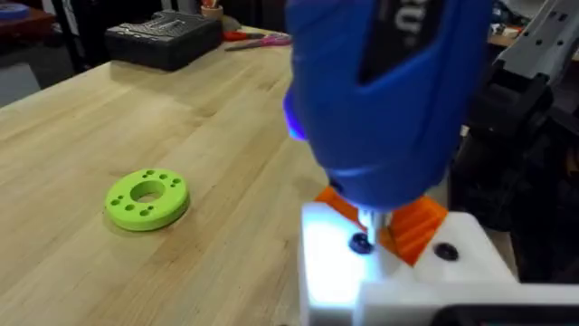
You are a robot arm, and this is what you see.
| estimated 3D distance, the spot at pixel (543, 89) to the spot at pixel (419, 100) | 363 mm |
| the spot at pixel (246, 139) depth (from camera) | 511 mm |
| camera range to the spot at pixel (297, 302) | 305 mm |
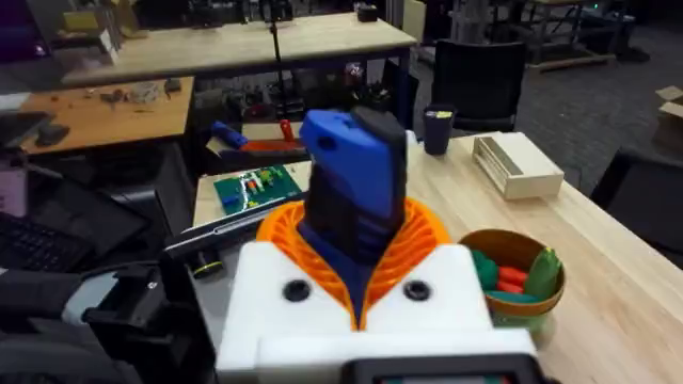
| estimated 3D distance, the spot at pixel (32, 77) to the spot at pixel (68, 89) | 203 mm |
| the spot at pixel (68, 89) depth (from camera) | 2092 mm |
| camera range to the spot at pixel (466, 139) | 1127 mm |
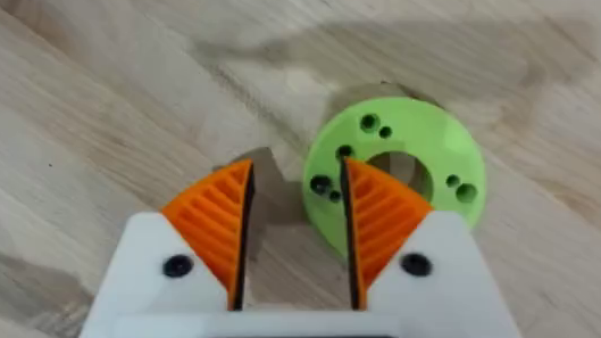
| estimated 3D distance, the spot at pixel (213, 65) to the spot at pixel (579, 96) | 188 mm |
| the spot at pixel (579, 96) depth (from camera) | 212 mm |
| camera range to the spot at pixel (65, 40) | 221 mm |
